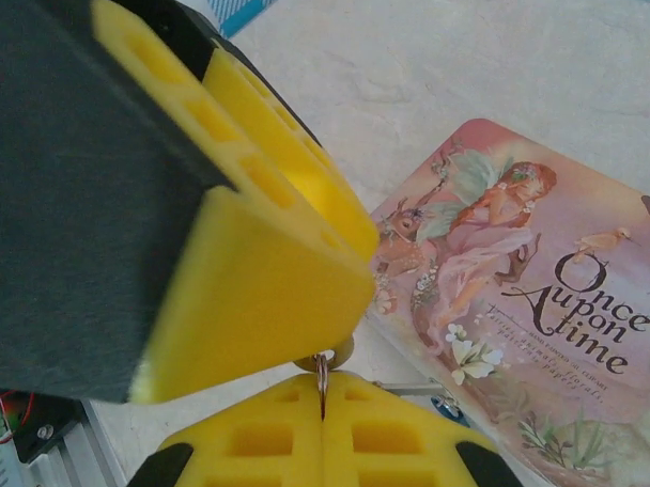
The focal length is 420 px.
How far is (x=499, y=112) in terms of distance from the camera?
43.6 cm

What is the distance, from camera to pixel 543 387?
23.8cm

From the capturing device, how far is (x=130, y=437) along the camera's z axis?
0.385 m

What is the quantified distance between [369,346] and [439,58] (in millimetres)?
351

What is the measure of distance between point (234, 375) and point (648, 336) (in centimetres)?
26.2

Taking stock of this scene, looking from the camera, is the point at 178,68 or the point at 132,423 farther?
the point at 132,423

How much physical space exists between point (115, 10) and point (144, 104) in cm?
2.6

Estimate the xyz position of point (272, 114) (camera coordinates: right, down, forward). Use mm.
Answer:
(-13, -31, 99)

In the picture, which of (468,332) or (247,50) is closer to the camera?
(468,332)

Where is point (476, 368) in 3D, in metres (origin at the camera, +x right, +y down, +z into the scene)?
(0.090, 0.075, 0.252)

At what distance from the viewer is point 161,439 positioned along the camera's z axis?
1.229 feet

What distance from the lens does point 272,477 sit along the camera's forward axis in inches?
2.33

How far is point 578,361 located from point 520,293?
0.161 feet

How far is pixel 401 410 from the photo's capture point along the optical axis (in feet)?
0.242

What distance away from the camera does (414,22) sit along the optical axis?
0.538 meters

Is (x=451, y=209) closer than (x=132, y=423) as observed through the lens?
Yes

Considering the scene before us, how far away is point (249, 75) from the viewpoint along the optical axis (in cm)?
10.5
